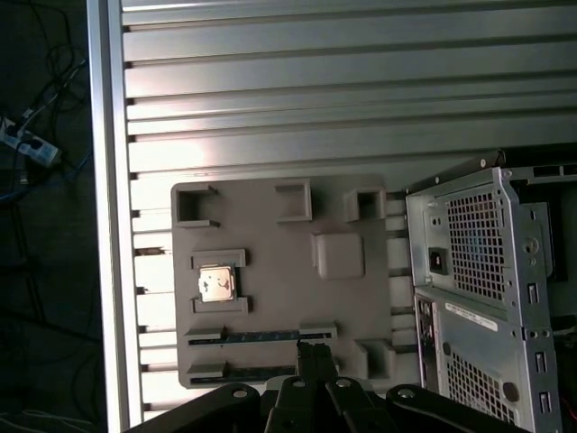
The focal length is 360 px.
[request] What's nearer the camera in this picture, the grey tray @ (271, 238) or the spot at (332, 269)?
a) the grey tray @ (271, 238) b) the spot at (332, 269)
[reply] b) the spot at (332, 269)
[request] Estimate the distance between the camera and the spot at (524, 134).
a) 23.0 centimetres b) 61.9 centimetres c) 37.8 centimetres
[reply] c) 37.8 centimetres
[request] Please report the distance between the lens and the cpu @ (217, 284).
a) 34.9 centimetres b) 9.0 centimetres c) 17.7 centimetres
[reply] a) 34.9 centimetres
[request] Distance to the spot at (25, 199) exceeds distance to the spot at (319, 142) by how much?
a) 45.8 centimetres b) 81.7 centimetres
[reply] b) 81.7 centimetres
